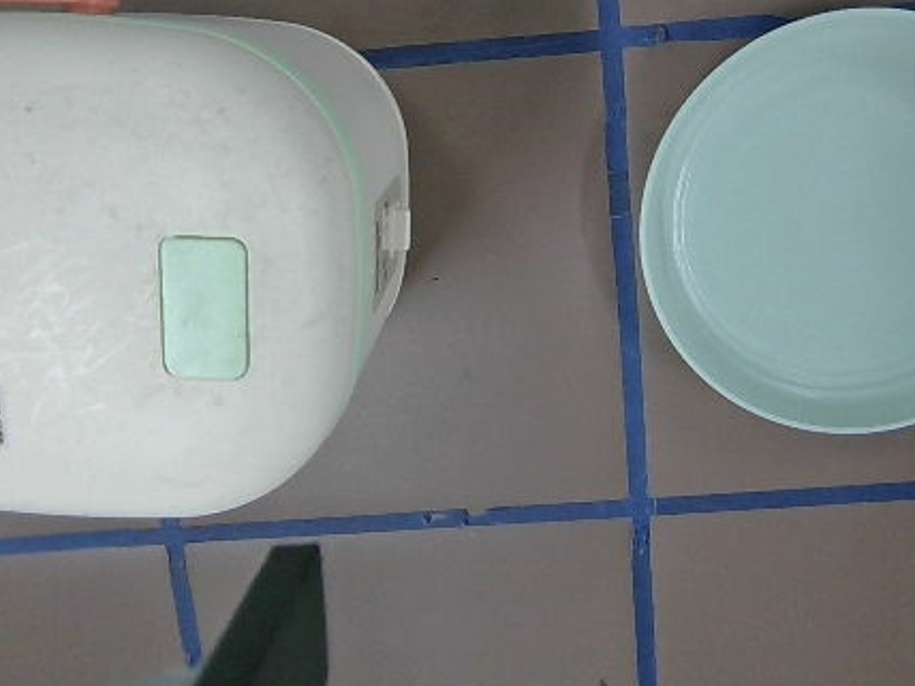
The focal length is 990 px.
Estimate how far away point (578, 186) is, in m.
0.482
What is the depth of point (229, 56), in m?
0.303
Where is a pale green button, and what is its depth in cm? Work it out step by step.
Position in the image: (206, 345)
Edge pixels: (204, 238), (204, 379)
Size in pixels = 379 - 238 = 141 px
Actual size ≈ 4.4 cm
Distance from the camera = focal length × actual size / size in pixels = 990 × 4.4 / 141 = 30.9 cm
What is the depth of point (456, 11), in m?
0.466
